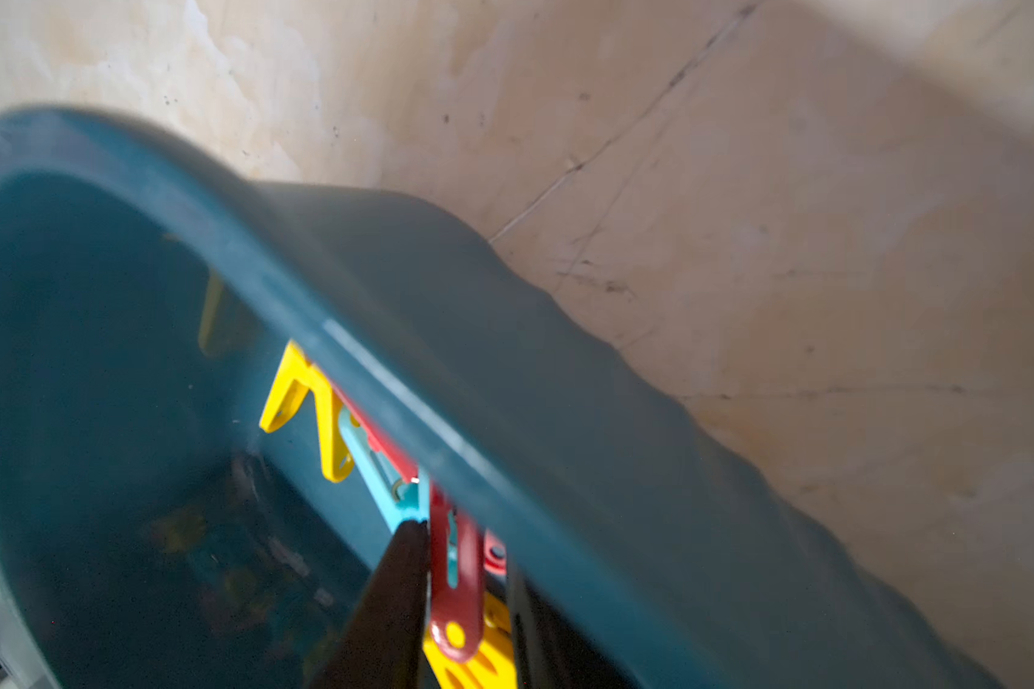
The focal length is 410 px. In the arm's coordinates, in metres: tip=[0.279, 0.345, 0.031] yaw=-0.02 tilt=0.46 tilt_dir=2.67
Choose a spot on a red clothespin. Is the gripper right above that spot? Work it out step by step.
Red clothespin: pixel (456, 617)
Where the gripper would land: (462, 552)
Error right in the picture: about 0.003 m
Error up in the picture: about -0.005 m
Picture right, in the arm's axes = (cos(yaw), sin(yaw)) = (cos(-0.02), sin(-0.02)) = (1.000, -0.020)
Picture up, in the arm's axes = (-sin(yaw), cos(yaw)) = (0.020, 1.000)
Move = error right * picture right + error up * picture up = 0.003 * (1.000, -0.020) + (-0.005) * (0.020, 1.000) = (0.003, -0.005) m
New position = tip + move = (0.279, 0.345) + (0.003, -0.005) = (0.282, 0.340) m
Length of the move = sqrt(0.003^2 + (-0.005)^2) = 0.006 m
Lined up (within 0.02 m)? 0.006 < 0.02, so yes
